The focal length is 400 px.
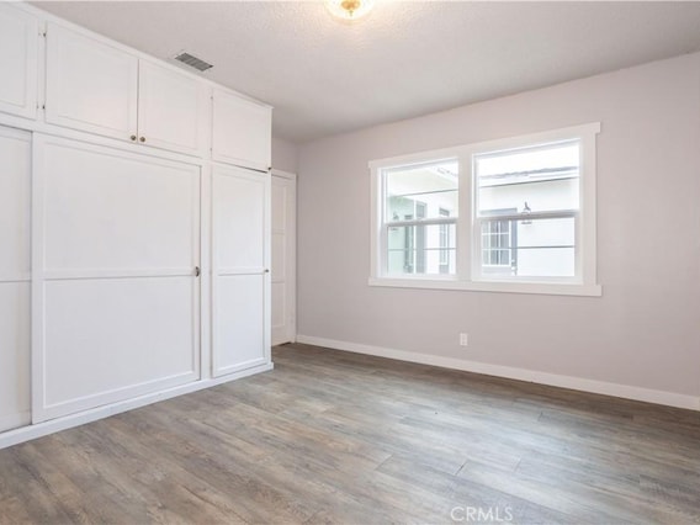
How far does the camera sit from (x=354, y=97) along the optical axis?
12.4 feet

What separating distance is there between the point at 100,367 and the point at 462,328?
313 centimetres

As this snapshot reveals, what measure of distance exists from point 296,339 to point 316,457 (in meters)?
3.12

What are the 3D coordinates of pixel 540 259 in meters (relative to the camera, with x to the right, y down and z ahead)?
(1.72, -0.03, 3.69)

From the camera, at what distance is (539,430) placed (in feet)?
8.45

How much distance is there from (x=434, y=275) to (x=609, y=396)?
180cm

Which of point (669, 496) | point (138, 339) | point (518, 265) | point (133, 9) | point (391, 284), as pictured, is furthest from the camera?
point (391, 284)

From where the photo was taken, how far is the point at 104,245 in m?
2.68

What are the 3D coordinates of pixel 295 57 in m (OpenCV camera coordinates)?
(-0.42, -1.55, 3.00)

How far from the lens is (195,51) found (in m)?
2.88

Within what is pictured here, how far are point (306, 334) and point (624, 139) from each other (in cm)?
385

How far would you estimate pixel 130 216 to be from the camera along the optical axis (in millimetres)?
2814

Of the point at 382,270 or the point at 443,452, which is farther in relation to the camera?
the point at 382,270

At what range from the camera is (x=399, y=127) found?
14.5 ft

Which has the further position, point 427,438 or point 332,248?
point 332,248

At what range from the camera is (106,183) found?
106 inches

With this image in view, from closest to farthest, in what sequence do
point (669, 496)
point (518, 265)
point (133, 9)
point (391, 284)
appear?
point (669, 496), point (133, 9), point (518, 265), point (391, 284)

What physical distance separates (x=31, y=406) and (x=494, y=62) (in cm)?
394

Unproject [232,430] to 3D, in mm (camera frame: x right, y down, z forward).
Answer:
(-748, 1065, 2498)

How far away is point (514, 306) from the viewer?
12.3 feet

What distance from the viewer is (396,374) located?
3.82 m

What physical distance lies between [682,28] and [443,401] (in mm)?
2985
